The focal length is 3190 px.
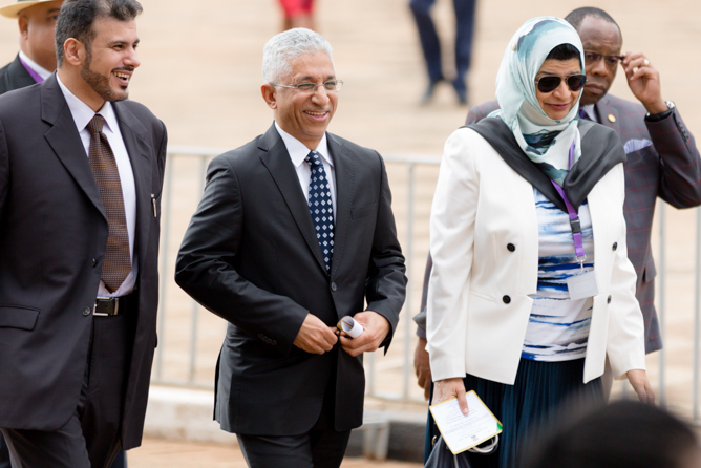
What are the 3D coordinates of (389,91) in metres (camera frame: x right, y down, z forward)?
(0.34, -1.21, 27.21)

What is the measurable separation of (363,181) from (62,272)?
1025 millimetres

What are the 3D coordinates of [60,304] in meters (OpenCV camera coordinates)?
(-0.76, 0.19, 8.38)

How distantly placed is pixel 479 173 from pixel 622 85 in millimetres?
19642

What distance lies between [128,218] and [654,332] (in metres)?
2.06

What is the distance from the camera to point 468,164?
27.4ft

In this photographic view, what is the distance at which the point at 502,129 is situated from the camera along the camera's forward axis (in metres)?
8.47

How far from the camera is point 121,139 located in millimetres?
8858

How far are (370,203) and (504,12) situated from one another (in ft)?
82.9

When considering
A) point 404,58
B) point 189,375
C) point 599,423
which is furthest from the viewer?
point 404,58

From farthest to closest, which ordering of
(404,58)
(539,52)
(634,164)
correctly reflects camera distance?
(404,58)
(634,164)
(539,52)

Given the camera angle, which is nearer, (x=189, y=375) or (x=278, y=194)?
(x=278, y=194)

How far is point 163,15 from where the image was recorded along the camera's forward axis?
33998 mm

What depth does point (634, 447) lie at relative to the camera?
4165mm

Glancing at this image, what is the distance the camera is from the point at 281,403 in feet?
28.3

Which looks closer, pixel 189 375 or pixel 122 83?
pixel 122 83

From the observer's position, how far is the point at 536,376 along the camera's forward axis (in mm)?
8360

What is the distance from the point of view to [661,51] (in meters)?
30.2

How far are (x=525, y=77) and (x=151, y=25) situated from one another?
993 inches

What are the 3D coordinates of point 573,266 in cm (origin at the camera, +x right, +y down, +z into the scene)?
(58, 8, 835)

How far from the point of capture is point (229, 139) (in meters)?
24.2

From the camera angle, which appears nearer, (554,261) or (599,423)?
(599,423)

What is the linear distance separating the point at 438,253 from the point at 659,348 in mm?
2028
